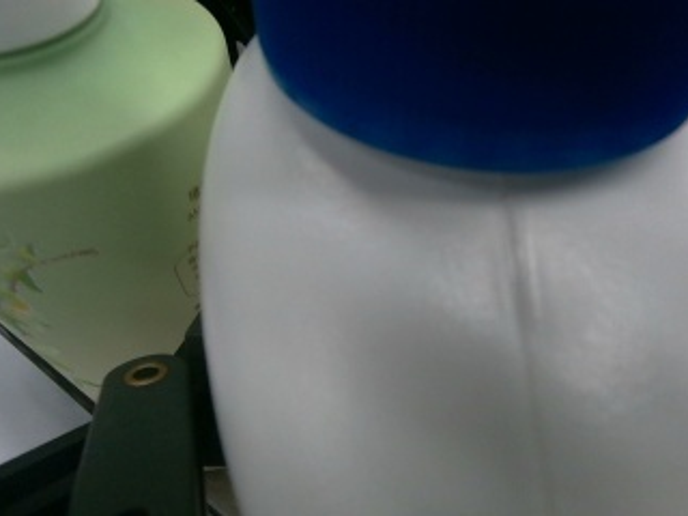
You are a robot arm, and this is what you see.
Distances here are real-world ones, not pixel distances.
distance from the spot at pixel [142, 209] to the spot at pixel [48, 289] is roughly 3 centimetres
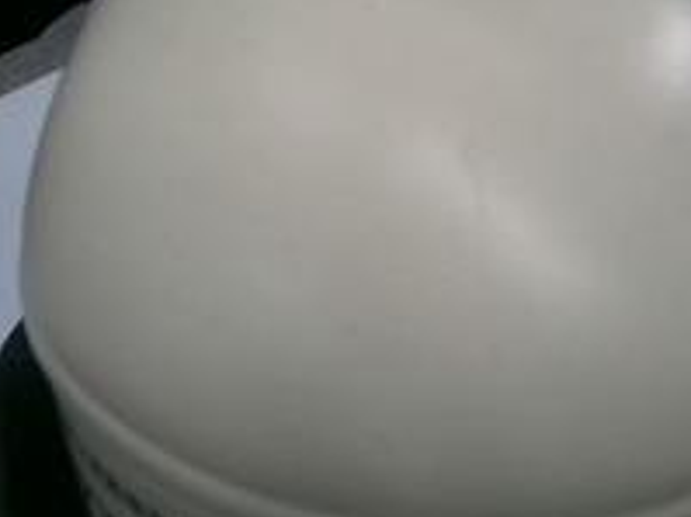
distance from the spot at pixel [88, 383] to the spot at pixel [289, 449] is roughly 2 centimetres
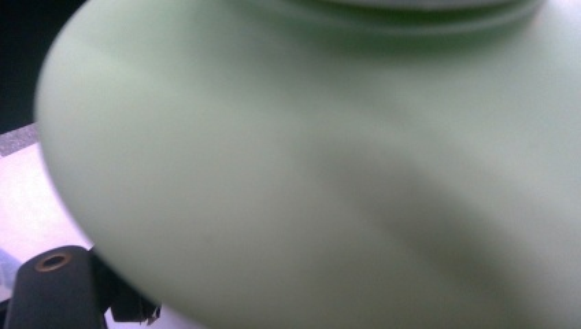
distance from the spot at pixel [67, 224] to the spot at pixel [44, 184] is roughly 7 centimetres
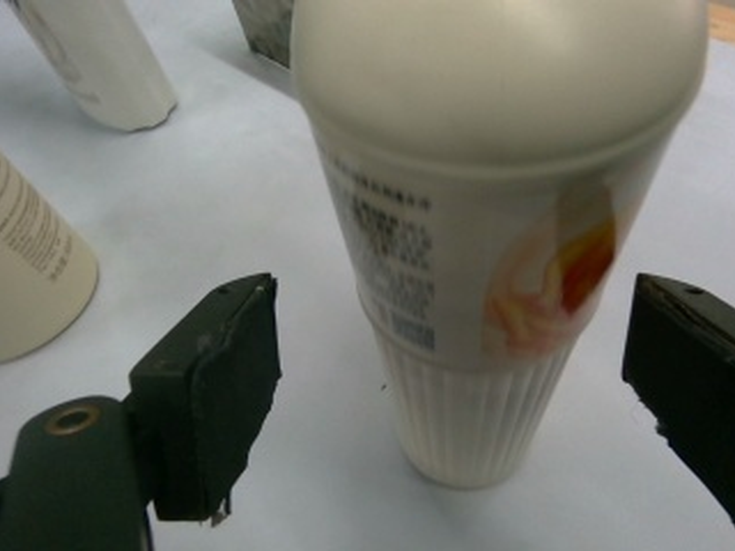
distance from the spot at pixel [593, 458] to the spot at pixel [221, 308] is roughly 16 centimetres
